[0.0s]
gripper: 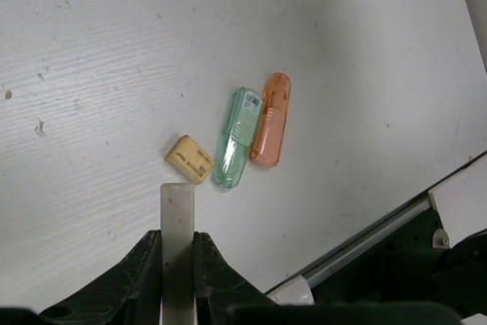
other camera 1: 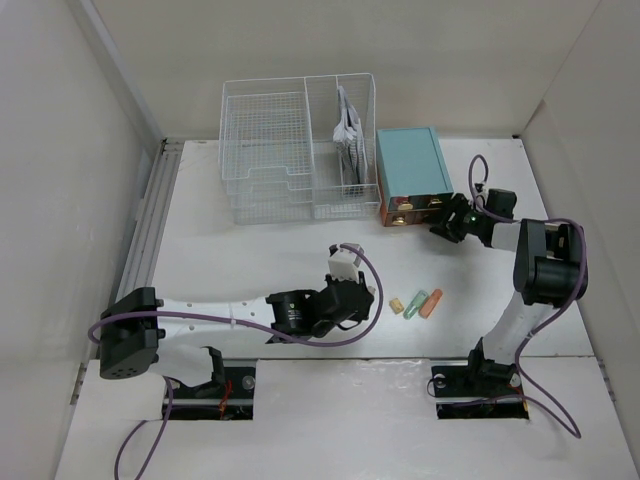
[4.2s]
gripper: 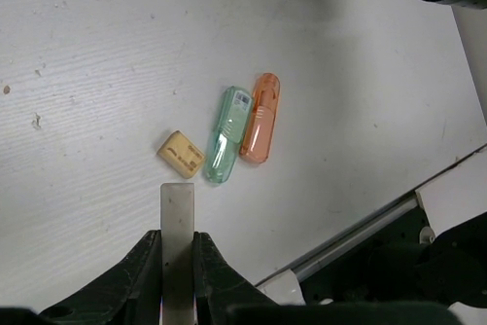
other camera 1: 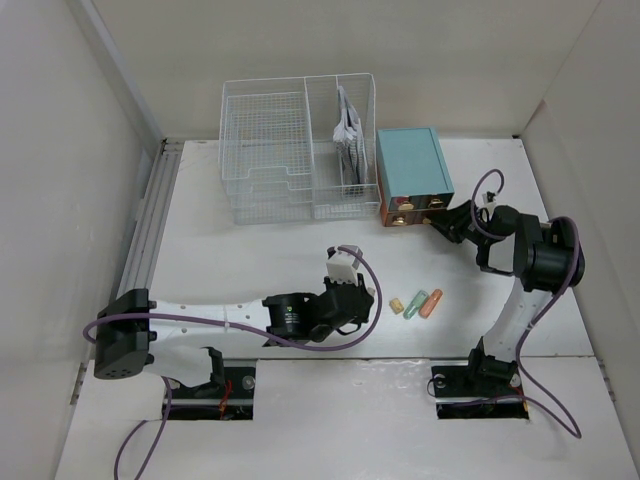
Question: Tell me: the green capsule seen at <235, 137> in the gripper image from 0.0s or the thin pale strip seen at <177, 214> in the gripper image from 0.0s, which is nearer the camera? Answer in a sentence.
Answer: When the green capsule seen at <235, 137> in the gripper image from 0.0s and the thin pale strip seen at <177, 214> in the gripper image from 0.0s are compared by distance to the camera, the closer is the thin pale strip.

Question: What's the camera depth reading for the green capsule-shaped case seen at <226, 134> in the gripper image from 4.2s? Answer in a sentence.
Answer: Looking through the camera, the green capsule-shaped case seen at <226, 134> in the gripper image from 4.2s is about 31cm away.

